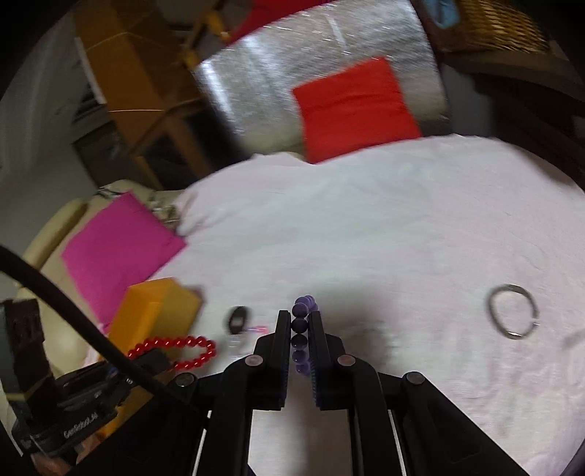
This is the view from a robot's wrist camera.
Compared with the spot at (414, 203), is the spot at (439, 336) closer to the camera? Yes.
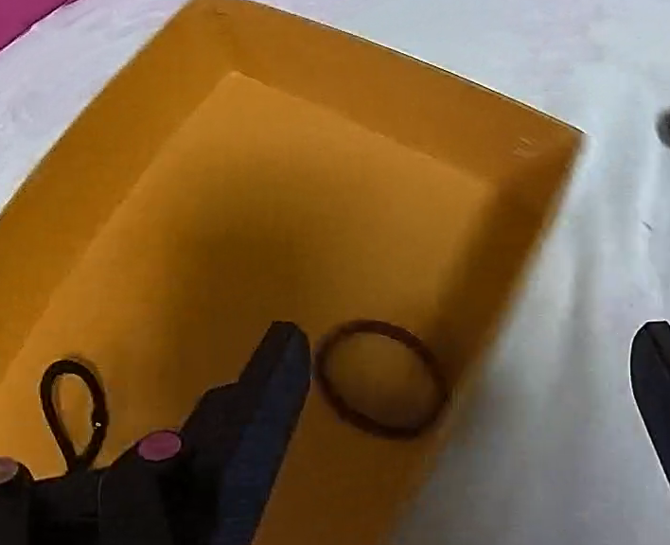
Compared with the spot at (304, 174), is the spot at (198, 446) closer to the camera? Yes.
